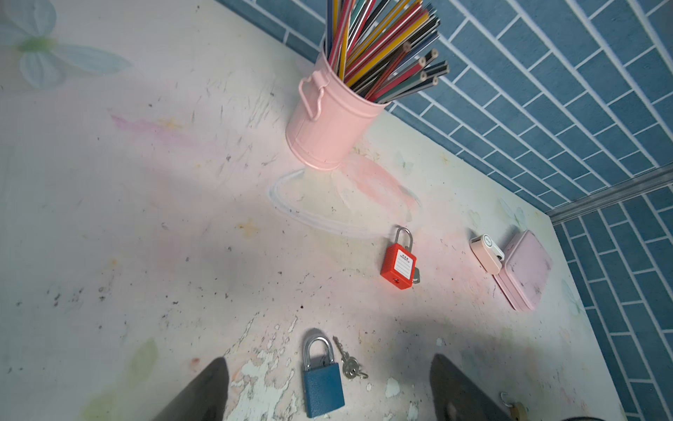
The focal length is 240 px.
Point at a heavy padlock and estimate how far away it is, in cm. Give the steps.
Location: (323, 391)
Edges: (303, 377), (340, 372)
Span in the image = sqrt((340 - 303)^2 + (377 - 372)^2) = 37 px
True span: about 3.7 cm
Depth = focal length * true span / span in the image = 240 * 3.7 / 37 = 24.0 cm
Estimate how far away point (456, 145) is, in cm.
58.1
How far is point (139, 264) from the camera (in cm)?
20.1
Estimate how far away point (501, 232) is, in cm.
52.9
